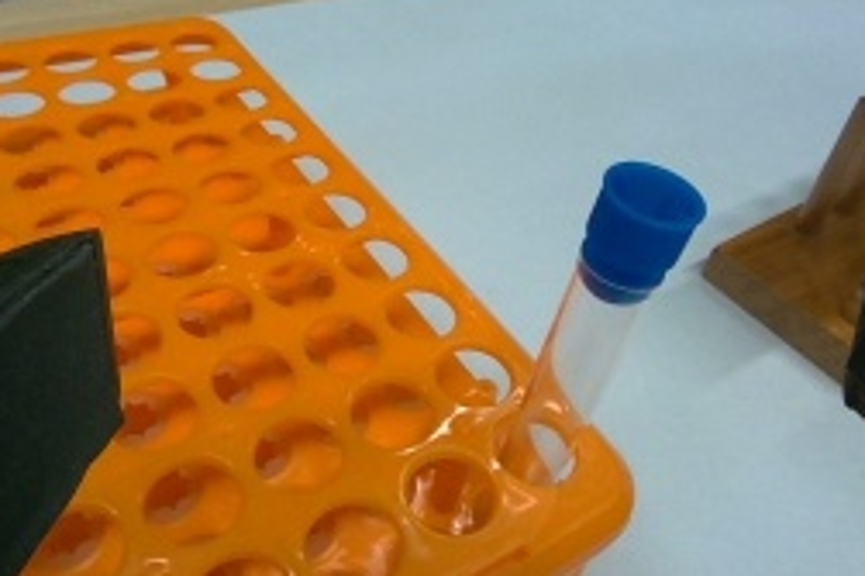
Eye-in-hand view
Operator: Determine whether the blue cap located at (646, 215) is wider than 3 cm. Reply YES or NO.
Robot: NO
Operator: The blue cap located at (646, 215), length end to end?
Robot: The longest visible dimension of the blue cap located at (646, 215) is 2.2 cm.
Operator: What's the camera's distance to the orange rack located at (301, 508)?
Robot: Along the camera's viewing axis, the orange rack located at (301, 508) is 14.5 cm out.
